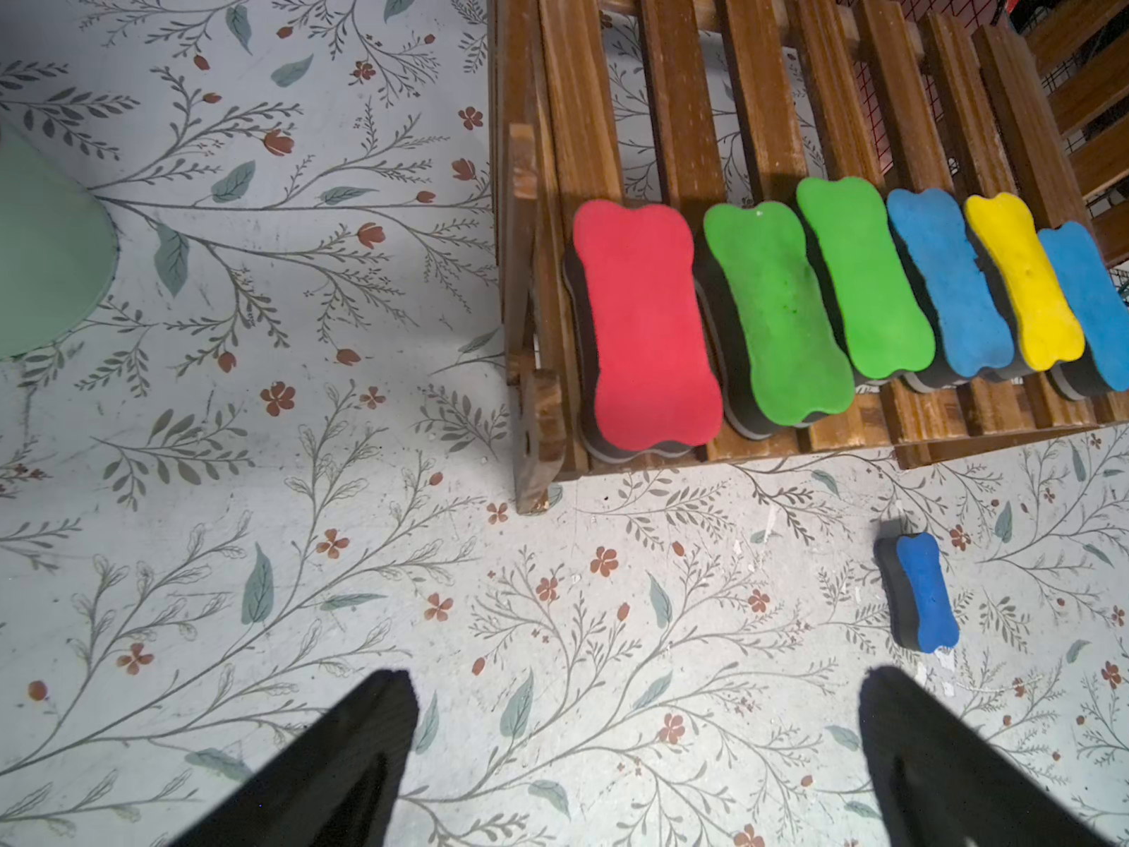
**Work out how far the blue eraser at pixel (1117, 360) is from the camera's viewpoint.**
Roughly 191 mm

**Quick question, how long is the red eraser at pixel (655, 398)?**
Roughly 67 mm

